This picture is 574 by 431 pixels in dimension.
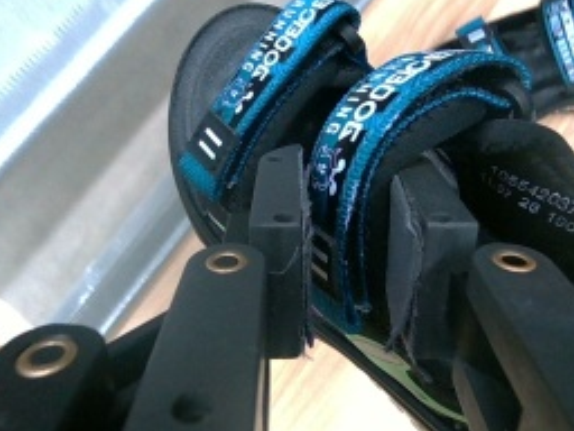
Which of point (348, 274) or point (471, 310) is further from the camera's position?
point (348, 274)

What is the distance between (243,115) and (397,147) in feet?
0.167

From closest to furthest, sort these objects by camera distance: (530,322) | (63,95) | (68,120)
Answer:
(530,322) → (63,95) → (68,120)

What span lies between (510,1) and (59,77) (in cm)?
35.4

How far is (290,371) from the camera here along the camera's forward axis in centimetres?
32.2

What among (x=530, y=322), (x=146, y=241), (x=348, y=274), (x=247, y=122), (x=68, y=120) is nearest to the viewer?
(x=530, y=322)

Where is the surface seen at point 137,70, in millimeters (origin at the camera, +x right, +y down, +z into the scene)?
(-116, -113, 381)

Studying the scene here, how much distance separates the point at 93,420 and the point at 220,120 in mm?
99

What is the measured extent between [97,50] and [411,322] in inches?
5.61

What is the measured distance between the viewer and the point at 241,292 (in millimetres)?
73

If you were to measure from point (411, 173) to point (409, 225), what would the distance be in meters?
0.019

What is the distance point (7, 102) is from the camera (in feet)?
0.553

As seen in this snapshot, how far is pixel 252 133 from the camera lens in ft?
0.461

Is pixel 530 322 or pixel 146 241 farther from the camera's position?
pixel 146 241

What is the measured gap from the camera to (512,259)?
0.078 m

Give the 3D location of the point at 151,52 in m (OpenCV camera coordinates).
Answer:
(-0.106, -0.128, 0.384)

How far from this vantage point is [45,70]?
0.170m

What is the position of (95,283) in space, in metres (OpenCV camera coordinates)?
(-0.132, 0.047, 0.344)

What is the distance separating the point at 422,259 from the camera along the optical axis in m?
0.085

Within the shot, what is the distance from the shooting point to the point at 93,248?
0.350 m

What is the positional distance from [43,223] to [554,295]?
359mm

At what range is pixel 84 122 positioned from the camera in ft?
1.224

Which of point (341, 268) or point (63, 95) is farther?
point (63, 95)
